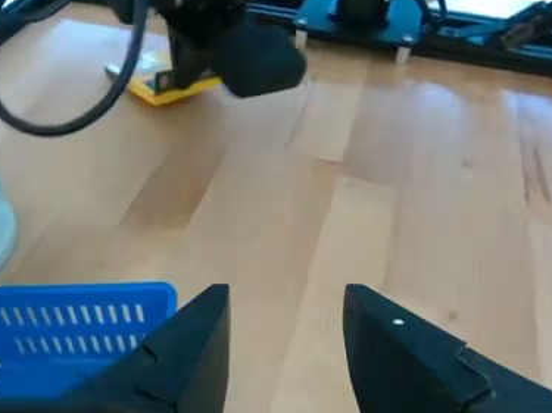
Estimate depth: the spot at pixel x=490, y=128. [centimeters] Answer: 43.5 cm
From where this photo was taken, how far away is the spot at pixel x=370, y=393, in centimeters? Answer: 8.9 cm
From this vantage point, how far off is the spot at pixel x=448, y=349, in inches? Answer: 3.0 in
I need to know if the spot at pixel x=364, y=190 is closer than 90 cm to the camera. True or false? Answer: true
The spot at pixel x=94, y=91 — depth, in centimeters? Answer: 44.6 cm
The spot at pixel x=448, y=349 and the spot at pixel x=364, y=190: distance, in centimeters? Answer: 30.3 cm
